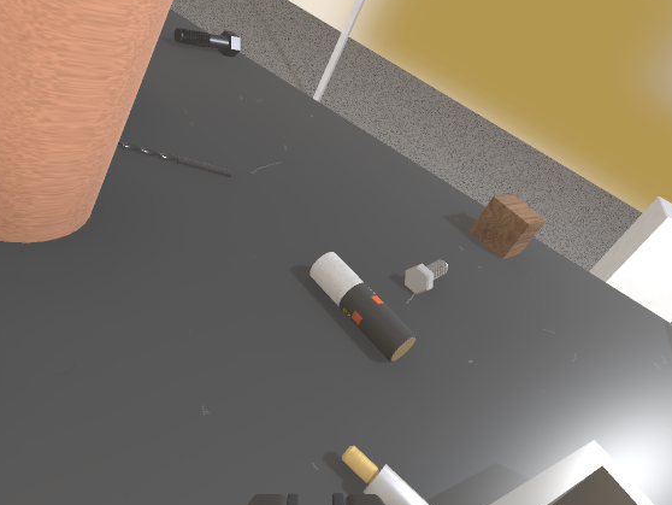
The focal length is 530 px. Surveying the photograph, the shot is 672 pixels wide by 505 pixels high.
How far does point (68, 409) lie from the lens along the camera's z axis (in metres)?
0.136

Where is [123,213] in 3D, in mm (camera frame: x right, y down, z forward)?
(-83, -15, 206)

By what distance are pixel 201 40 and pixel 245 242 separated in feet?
0.712

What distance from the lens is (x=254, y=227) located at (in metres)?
0.239

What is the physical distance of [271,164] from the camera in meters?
0.295

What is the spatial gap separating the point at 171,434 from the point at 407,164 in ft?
0.943

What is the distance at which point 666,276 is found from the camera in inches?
72.72

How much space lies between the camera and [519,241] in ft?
1.075

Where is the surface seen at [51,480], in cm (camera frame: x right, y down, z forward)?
(-6.6, 5.3, 12.1)

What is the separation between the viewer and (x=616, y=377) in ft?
0.908

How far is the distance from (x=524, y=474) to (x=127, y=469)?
0.136m

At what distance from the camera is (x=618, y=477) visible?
6.58 inches

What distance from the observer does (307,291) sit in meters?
0.220
